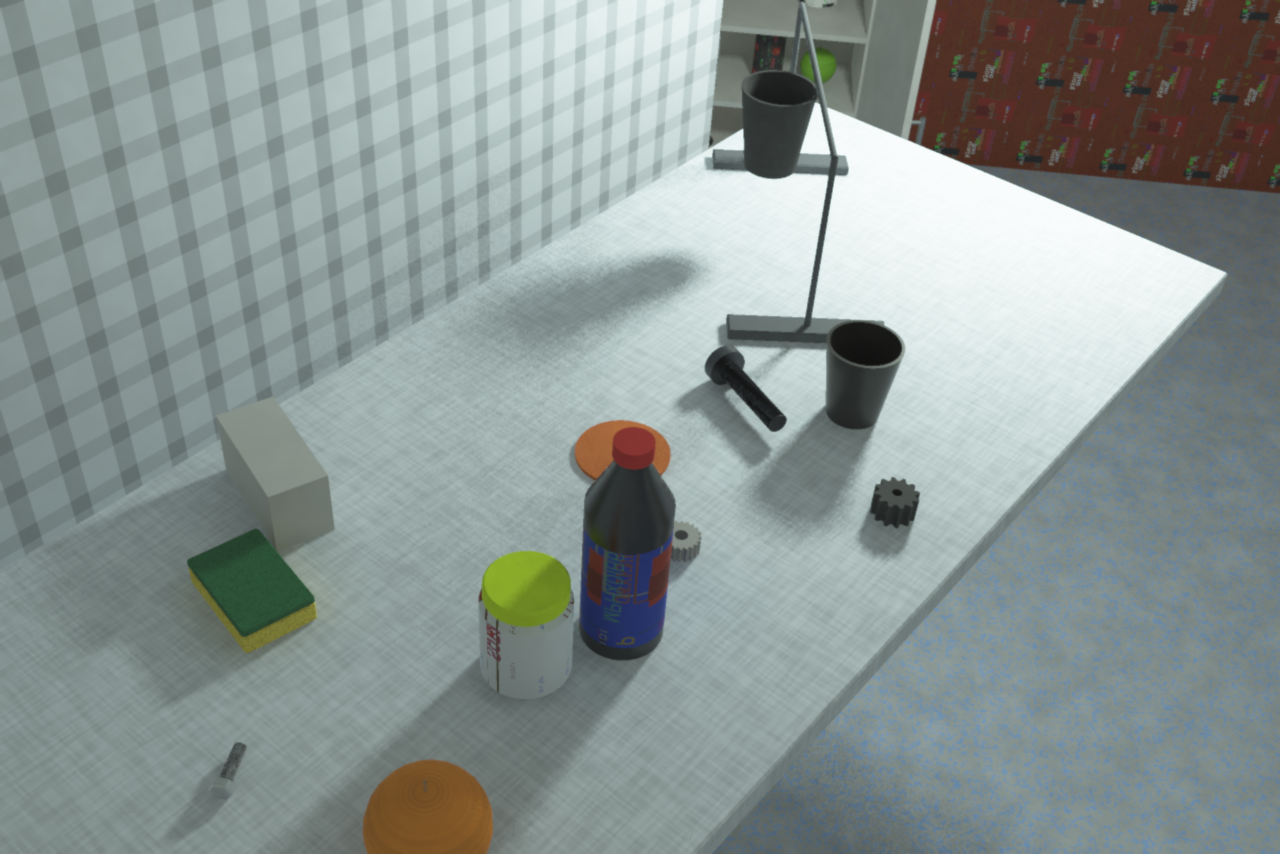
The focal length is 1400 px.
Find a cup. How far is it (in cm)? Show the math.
Pixel: (855, 383)
Opposite edges: (866, 320), (866, 427)
Span in the image = 427 - 320 = 107 px
Physical span ≈ 9.9 cm
Depth = focal length × physical span / span in the image = 1400 × 9.9 / 107 = 129.5 cm
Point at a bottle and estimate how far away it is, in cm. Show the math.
Pixel: (626, 551)
Opposite edges: (582, 541), (671, 546)
Span in the image = √((671 - 582)² + (546 - 541)²) = 89 px
Physical span ≈ 6.5 cm
Depth = focal length × physical span / span in the image = 1400 × 6.5 / 89 = 102.2 cm
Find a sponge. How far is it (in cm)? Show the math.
Pixel: (252, 590)
Opposite edges: (217, 614), (286, 563)
Span in the image = √((286 - 217)² + (614 - 563)²) = 86 px
Physical span ≈ 6.6 cm
Depth = focal length × physical span / span in the image = 1400 × 6.6 / 86 = 107.4 cm
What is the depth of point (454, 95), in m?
1.49
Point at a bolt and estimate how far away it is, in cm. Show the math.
Pixel: (228, 773)
Opposite edges: (217, 797), (243, 744)
Span in the image = √((243 - 217)² + (797 - 744)²) = 59 px
Physical span ≈ 4.1 cm
Depth = focal length × physical span / span in the image = 1400 × 4.1 / 59 = 97.3 cm
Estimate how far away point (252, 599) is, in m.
1.07
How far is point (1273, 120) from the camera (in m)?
3.38
